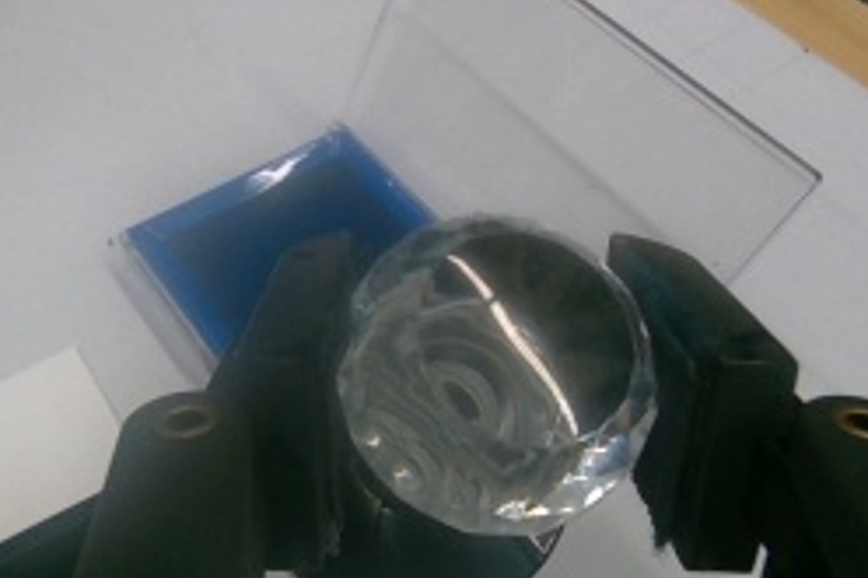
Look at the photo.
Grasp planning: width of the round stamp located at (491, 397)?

The span of the round stamp located at (491, 397) from edge to edge is 1.4 inches.

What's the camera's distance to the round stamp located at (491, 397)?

The round stamp located at (491, 397) lies at roughly 3.4 inches from the camera.

